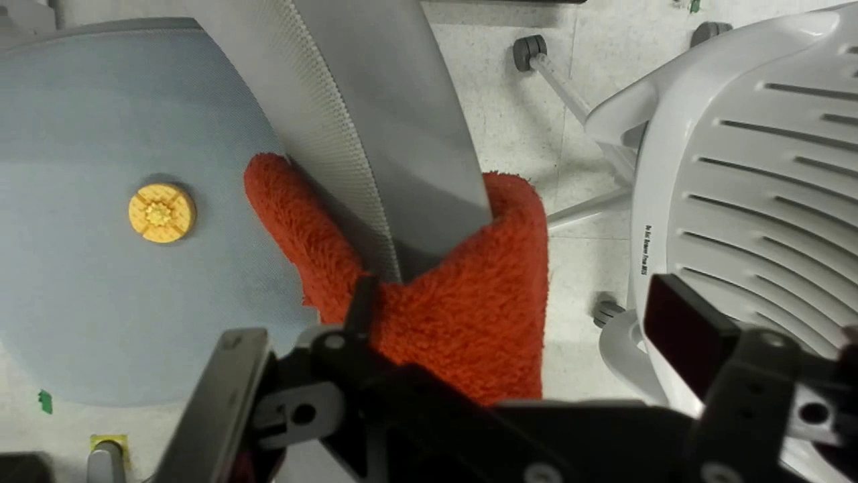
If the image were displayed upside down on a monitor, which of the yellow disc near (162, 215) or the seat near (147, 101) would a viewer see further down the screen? The seat.
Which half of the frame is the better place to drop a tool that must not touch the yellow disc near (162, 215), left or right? Right.
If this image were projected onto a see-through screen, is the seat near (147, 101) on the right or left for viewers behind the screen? Right.
